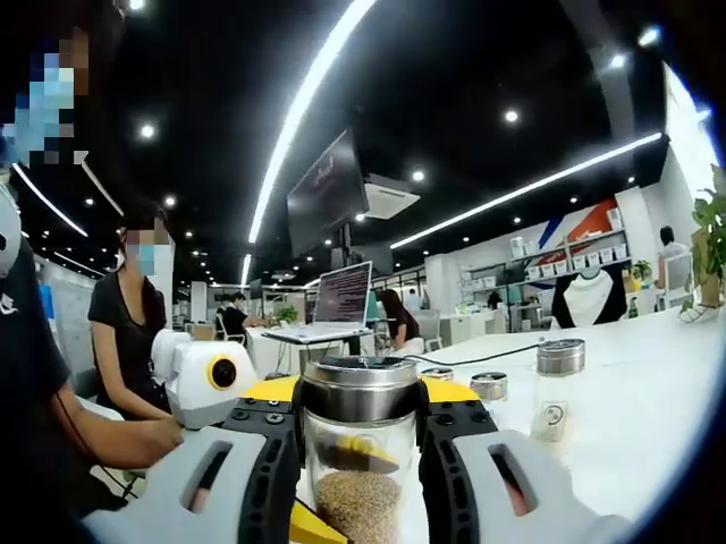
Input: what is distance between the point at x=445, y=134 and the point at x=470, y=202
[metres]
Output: The direct distance between the point at x=445, y=134 and the point at x=470, y=202 works out to 1.93 metres.
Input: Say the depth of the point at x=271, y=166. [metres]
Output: The camera sees the point at x=271, y=166 at a depth of 2.30 metres.
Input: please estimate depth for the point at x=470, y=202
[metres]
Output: As far as I can tell, the point at x=470, y=202 is 4.04 metres from the camera.
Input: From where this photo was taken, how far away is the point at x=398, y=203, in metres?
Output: The z-distance from the camera to the point at x=398, y=203 is 3.43 metres.
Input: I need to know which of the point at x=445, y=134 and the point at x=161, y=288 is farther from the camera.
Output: From the camera's viewpoint, the farther of the point at x=445, y=134 and the point at x=161, y=288 is the point at x=161, y=288.
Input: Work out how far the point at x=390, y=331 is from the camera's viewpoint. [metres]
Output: The camera's distance to the point at x=390, y=331 comes out to 2.48 metres.
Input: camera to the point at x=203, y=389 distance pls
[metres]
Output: From the lens, the point at x=203, y=389 is about 0.12 metres away.
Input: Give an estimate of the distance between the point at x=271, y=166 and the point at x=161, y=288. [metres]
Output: distance from the point at x=271, y=166 to the point at x=161, y=288 is roughly 3.51 metres
